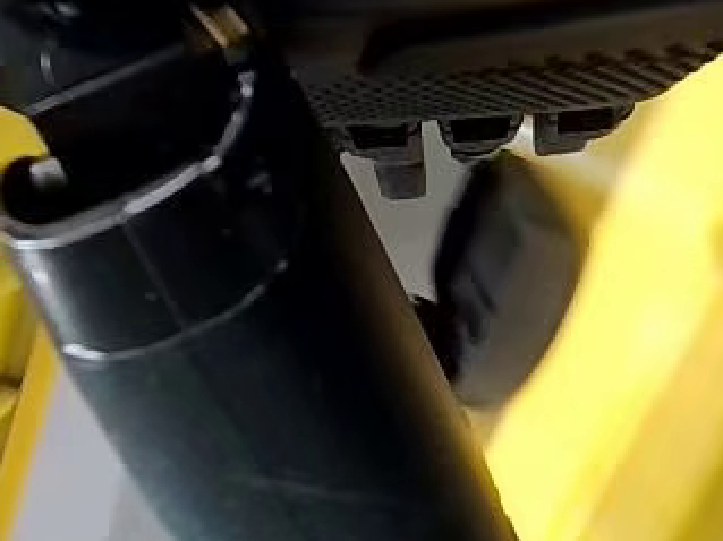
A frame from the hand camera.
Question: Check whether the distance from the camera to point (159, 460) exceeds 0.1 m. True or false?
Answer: false

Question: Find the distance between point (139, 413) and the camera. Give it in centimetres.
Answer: about 6.6 cm

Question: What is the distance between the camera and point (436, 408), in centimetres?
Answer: about 8.0 cm

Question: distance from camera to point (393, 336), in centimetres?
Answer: about 7.2 cm

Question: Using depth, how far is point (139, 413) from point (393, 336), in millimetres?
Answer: about 26 mm

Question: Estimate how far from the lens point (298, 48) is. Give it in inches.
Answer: about 2.5 in

